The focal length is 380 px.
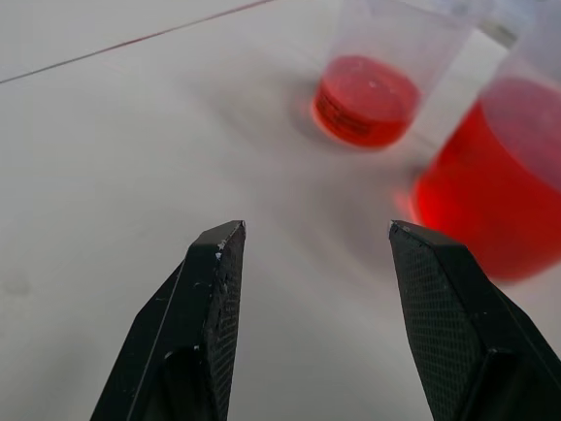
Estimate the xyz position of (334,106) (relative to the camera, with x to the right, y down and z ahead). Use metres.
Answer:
(0.031, -0.061, 0.226)

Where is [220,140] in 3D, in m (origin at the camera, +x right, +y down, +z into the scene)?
(-0.034, -0.040, 0.219)

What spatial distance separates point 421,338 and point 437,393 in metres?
0.01

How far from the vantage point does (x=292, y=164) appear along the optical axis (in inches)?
8.71

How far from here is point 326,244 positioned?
0.19 m

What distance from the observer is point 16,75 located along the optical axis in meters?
0.21

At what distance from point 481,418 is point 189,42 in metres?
0.27

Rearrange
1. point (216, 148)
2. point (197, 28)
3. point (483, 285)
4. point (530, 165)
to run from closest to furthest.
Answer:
1. point (483, 285)
2. point (530, 165)
3. point (216, 148)
4. point (197, 28)

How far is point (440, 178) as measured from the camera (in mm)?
192

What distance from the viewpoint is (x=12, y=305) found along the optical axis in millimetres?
144

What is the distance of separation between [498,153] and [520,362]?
124 mm

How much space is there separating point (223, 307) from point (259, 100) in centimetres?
19.4

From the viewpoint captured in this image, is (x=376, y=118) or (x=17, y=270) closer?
(x=17, y=270)

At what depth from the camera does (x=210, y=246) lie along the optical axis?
0.08m

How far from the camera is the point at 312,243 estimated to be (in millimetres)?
185

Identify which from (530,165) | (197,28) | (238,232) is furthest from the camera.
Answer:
(197,28)

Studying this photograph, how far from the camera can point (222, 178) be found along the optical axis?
202 mm

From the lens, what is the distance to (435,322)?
7.3cm

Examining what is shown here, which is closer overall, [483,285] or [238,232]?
[483,285]

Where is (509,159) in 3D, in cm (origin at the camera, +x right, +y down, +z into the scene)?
(9.2, -2.1, 15.5)

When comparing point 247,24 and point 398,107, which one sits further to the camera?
point 247,24
